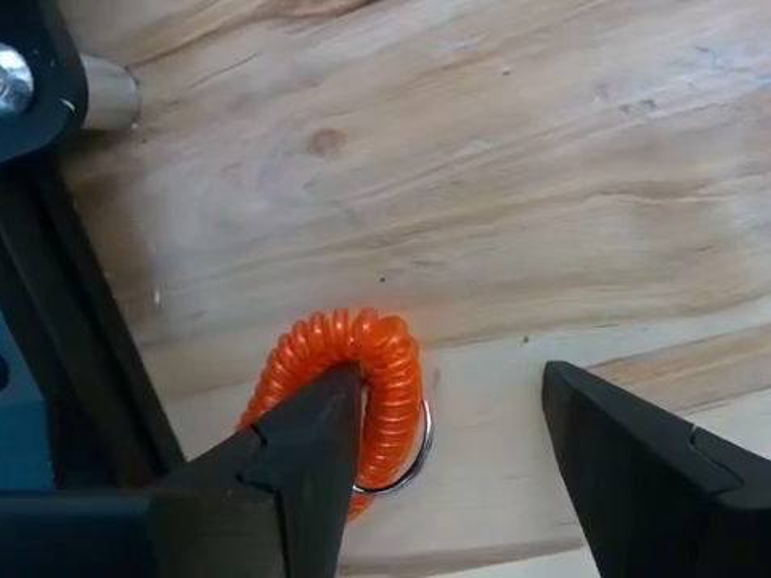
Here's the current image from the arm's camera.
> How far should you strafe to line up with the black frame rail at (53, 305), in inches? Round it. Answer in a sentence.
Taken left-right from the claw, the black frame rail at (53, 305) is located 3in to the left.
